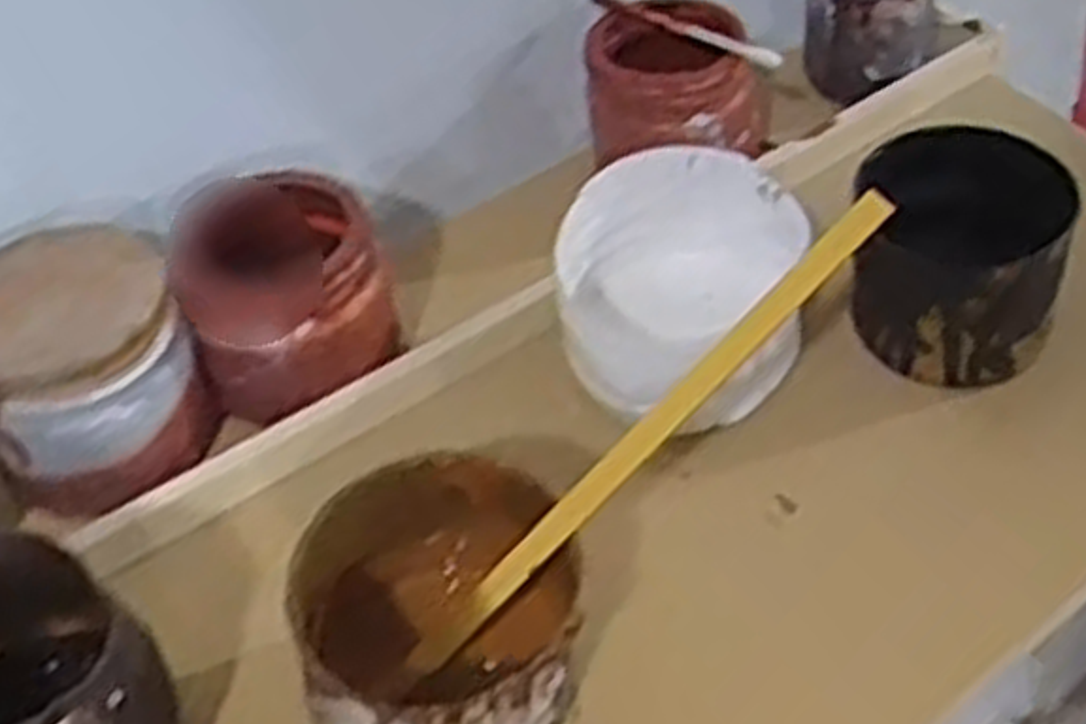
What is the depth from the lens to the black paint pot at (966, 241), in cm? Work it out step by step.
Opposite edges: (964, 125), (964, 388)
Actual size across the line of sight ≈ 8.1 cm
Size in pixels = 388 − 125 = 263 px
Focal length ≈ 1480 px
Distance from the camera = focal length × actual size ÷ size in pixels = 1480 × 8.1 ÷ 263 = 45.6 cm
